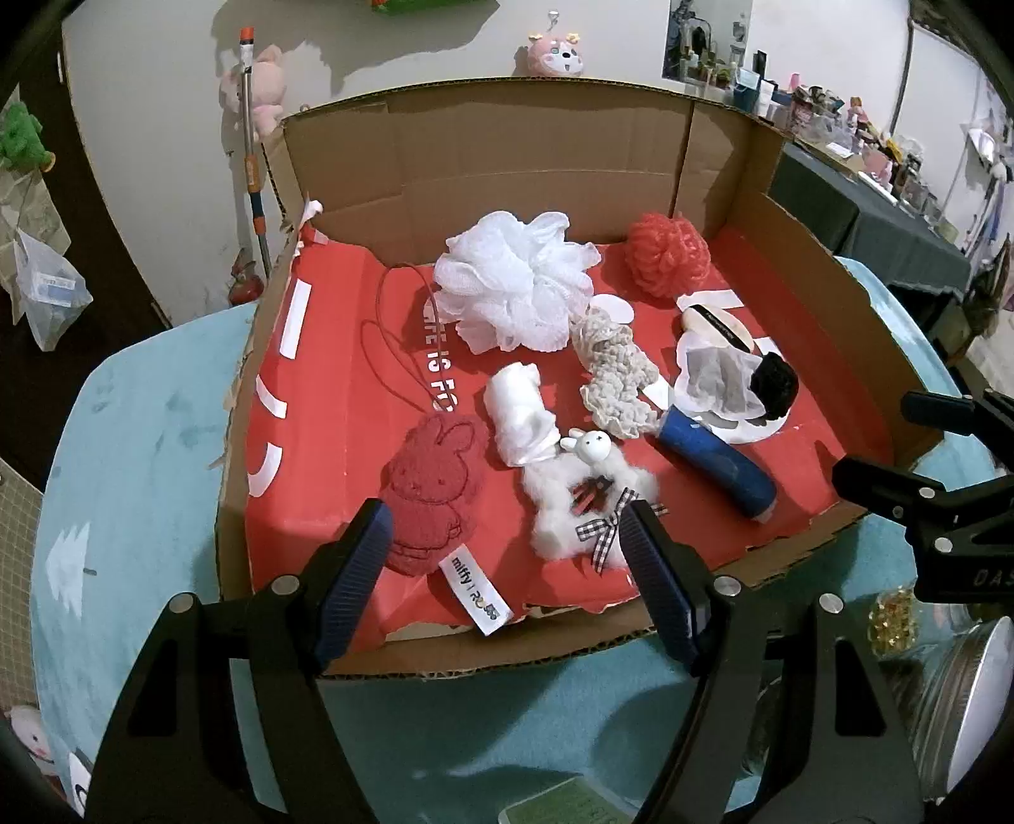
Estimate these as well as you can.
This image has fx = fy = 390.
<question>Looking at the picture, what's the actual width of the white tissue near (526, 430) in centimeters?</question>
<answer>2.5 cm</answer>
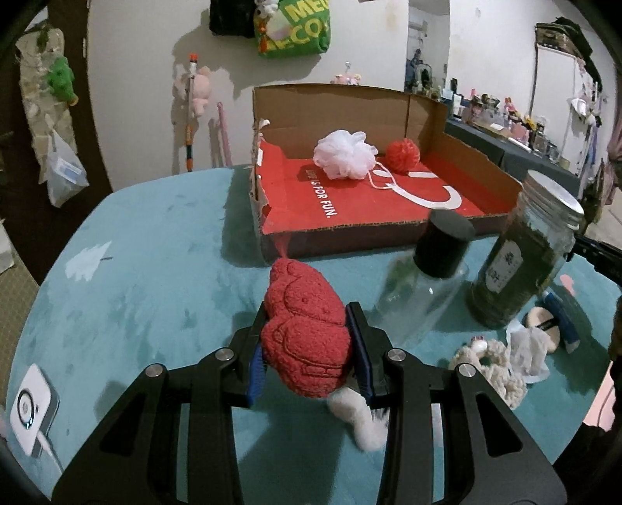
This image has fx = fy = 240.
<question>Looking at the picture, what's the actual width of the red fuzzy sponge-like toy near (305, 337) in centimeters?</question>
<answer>3.4 cm</answer>
